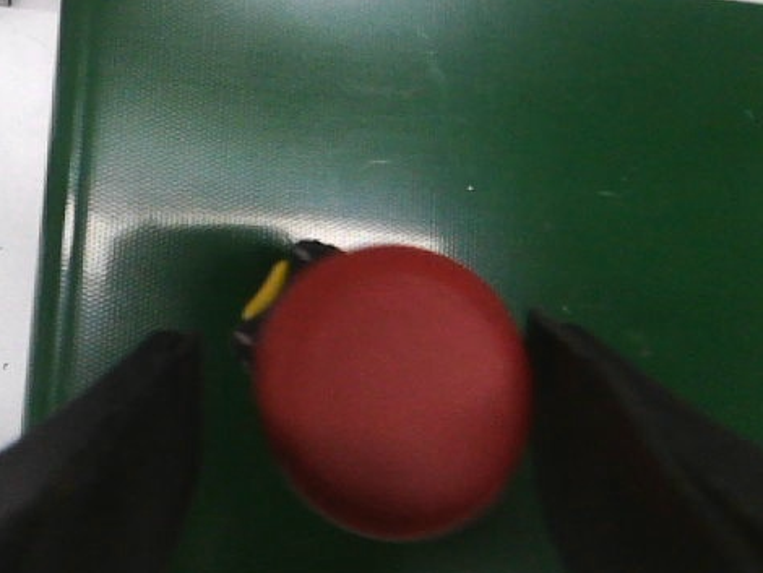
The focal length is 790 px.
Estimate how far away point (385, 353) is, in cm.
10.8
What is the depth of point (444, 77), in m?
0.191
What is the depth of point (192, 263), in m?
0.179
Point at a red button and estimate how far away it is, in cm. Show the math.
Location: (395, 379)
Edges: (367, 248), (424, 537)
Apparent span = √((424 − 367)² + (537 − 248)²) = 295 px
True span ≈ 4.0 cm
Depth = focal length × true span ÷ apparent span = 790 × 4.0 ÷ 295 = 10.7 cm
